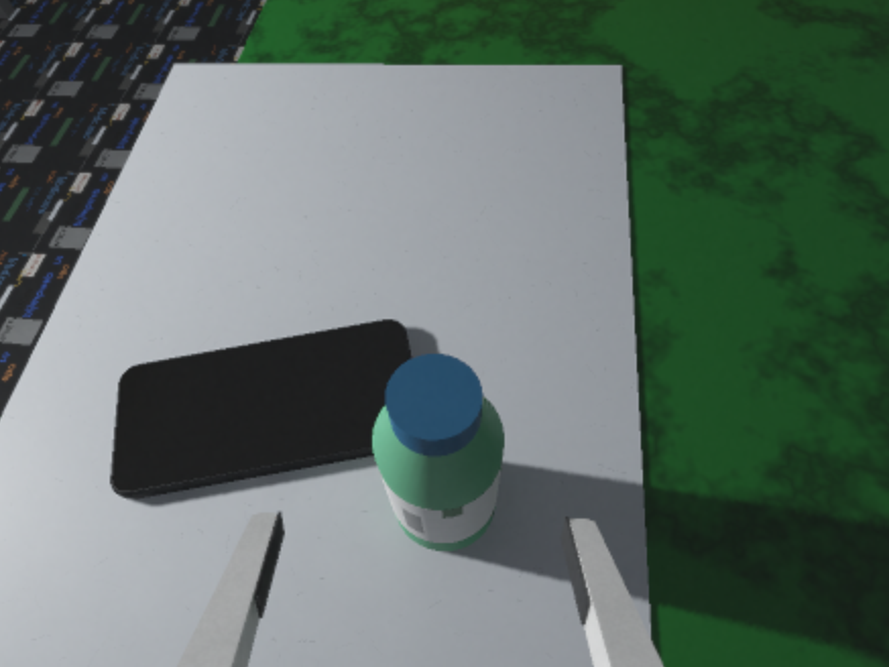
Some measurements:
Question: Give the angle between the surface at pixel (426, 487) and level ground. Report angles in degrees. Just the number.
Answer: 64

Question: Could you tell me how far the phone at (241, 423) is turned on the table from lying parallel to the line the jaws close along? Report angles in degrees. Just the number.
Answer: 10

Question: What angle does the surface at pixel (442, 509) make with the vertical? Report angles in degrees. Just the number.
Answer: 1

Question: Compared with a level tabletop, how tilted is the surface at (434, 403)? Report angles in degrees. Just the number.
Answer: 0

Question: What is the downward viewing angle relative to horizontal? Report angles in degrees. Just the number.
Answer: 56

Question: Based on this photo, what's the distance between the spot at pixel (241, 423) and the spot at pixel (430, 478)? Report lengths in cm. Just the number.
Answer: 13

